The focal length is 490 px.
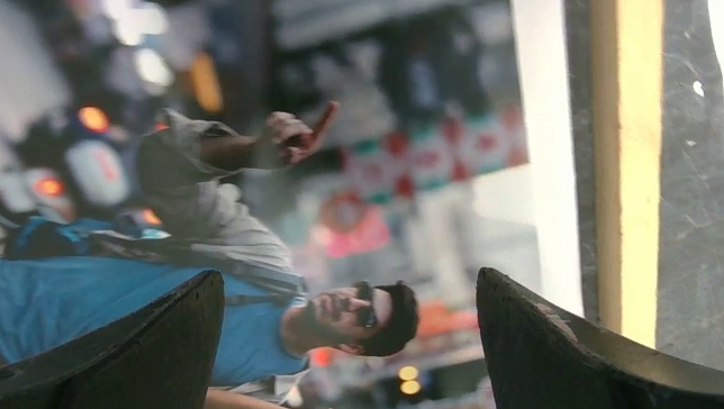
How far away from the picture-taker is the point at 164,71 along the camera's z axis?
169 millimetres

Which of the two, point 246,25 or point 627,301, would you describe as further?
point 627,301

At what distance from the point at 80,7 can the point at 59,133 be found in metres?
0.046

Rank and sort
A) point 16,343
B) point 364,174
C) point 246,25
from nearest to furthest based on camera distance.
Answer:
point 246,25 → point 364,174 → point 16,343

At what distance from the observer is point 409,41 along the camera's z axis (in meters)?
0.169

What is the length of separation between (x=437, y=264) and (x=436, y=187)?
0.114 ft

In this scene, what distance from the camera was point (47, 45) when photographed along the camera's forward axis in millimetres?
164

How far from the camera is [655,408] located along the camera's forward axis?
0.060m

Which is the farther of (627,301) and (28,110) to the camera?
(627,301)

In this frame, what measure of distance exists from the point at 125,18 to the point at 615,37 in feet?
0.528

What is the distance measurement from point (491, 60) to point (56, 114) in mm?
157

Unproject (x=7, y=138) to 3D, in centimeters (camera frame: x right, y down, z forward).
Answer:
(-13.0, -2.4, 17.6)

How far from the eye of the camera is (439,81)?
0.575 ft

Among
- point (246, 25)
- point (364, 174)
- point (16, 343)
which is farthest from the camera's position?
point (16, 343)

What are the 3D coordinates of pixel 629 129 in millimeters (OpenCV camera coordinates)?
(92, -26, 168)

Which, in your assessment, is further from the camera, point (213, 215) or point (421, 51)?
point (213, 215)

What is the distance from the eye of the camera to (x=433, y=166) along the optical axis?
187 millimetres

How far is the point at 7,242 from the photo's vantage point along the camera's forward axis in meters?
0.191

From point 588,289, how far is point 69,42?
0.735ft

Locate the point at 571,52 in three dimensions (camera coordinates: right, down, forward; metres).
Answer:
(0.074, -0.054, 0.174)

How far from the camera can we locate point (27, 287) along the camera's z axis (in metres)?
0.199

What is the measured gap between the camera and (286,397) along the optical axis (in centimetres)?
22.8

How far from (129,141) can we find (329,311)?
10.6cm
